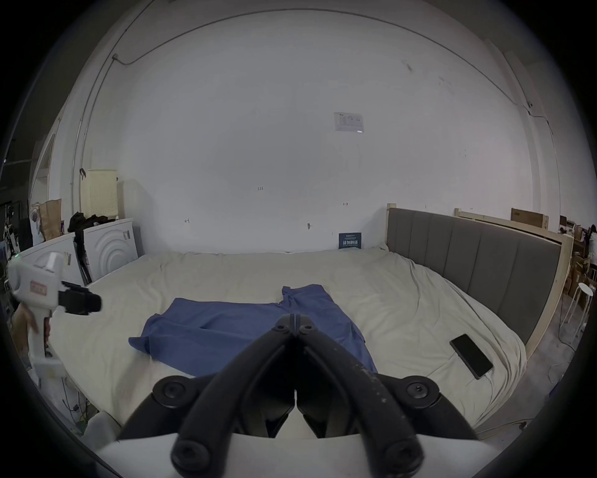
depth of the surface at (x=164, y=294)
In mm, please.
It's 600 millimetres away.
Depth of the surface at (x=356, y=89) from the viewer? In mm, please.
Close to 1019 millimetres.
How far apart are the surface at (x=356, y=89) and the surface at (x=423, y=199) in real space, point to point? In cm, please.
Best guess: 105.9 centimetres.
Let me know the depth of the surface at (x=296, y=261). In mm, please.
Estimated at 1029 millimetres.
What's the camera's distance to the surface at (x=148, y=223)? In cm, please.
Roughly 123.5 centimetres from the viewpoint.
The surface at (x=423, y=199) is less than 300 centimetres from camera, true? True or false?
True
